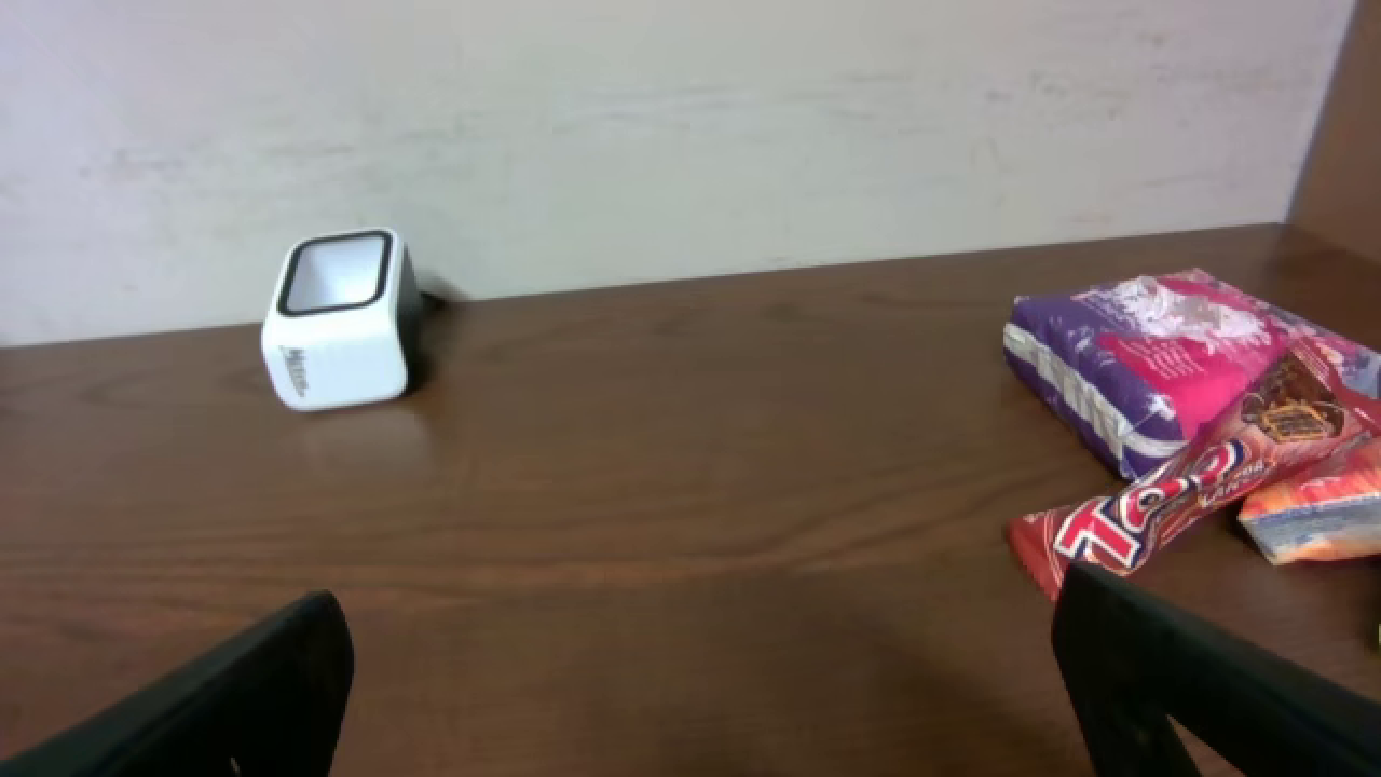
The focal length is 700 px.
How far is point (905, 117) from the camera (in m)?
0.55
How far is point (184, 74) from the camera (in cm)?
51.1
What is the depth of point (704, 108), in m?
0.54
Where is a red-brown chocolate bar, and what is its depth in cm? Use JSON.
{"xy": [1297, 417], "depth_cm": 29.7}
